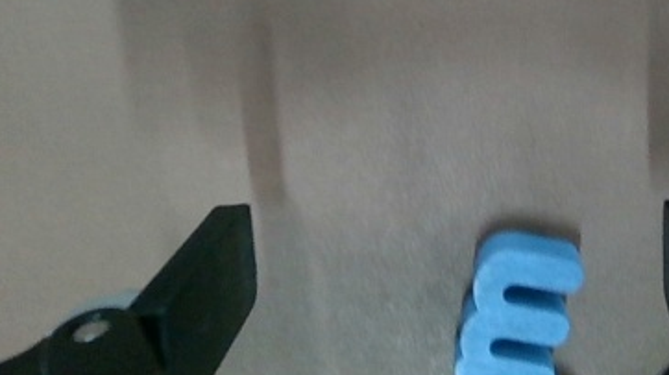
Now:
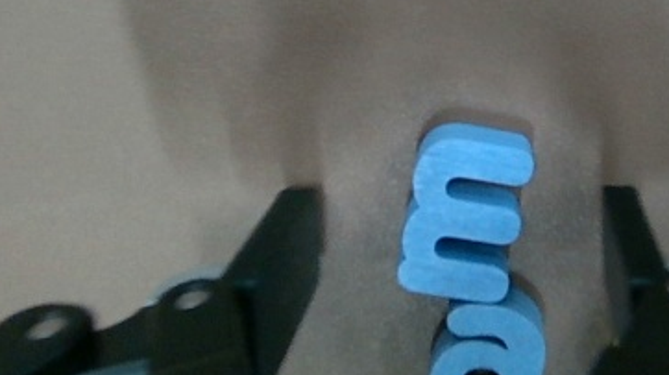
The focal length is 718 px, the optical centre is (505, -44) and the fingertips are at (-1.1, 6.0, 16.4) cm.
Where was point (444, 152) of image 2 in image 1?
[503, 262]
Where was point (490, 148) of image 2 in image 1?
[545, 260]
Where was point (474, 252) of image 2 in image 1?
[525, 352]
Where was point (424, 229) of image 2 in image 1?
[480, 330]
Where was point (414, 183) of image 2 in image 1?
[475, 291]
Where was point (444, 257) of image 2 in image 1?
[498, 357]
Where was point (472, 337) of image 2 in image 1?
out of view
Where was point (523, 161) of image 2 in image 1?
[575, 272]
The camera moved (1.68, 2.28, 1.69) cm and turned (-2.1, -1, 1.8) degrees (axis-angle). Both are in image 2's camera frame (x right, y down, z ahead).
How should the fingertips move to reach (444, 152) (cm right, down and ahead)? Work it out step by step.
In image 1: (503, 262)
Lens distortion: small
Without the rotation = (503, 262) rotated by (2.1, 1, -1.8) degrees = (525, 231)
Parallax in x = 525 - 444 = 81 px
Pixels from centre = 525 - 505 = 20 px
Depth = (focal length * move right - pixels from centre * move ahead) / parallax = (718 * 1.68 - 20 * 1.69) / 81 = (1206.24 - 33.8) / 81 = 1172.44 / 81 = 14.5 cm
Right of the camera = (x - centre x) * depth / focal length = (444 - 505) * 14.5 / 718 = -1.2 cm
Down from the camera = (y - centre y) * depth / focal length = (152 - (-44)) * 14.5 / 718 = 4.0 cm
Offset = (right, down, depth) - fingertips = (-1.2, 4.0, 14.5) - (-1.1, 6.0, 16.4) = (-0.1, -2.0, -1.9) cm
Between the fingers? no
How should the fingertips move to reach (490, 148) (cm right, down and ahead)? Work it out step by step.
In image 1: (545, 260)
Lens distortion: small
Without the rotation = (545, 260) rotated by (2.1, 1, -1.8) degrees = (566, 228)
Parallax in y = 228 - 148 = 80 px
Pixels from centre = 228 - (-44) = 272 px
Depth = (focal length * move down - pixels from centre * move ahead) / parallax = (718 * 2.28 - 272 * 1.69) / 80 = (1637.04 - 459.68) / 80 = 1177.36 / 80 = 14.7 cm
Right of the camera = (x - centre x) * depth / focal length = (490 - 505) * 14.7 / 718 = -0.3 cm
Down from the camera = (y - centre y) * depth / focal length = (148 - (-44)) * 14.7 / 718 = 3.9 cm
Offset = (right, down, depth) - fingertips = (-0.3, 3.9, 14.7) - (-1.1, 6.0, 16.4) = (0.8, -2.1, -1.7) cm
Between the fingers? no
